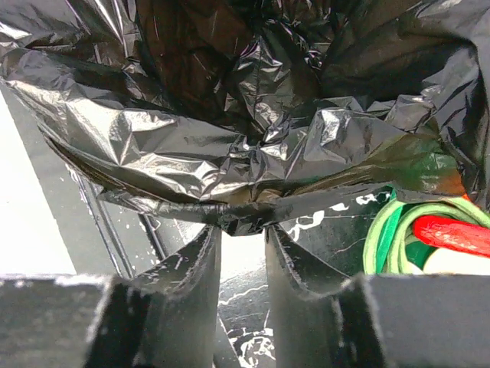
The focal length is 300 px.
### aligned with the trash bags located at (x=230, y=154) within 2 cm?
Nope.

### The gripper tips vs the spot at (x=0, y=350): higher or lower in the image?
Higher.

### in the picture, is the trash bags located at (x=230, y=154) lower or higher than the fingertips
Higher.

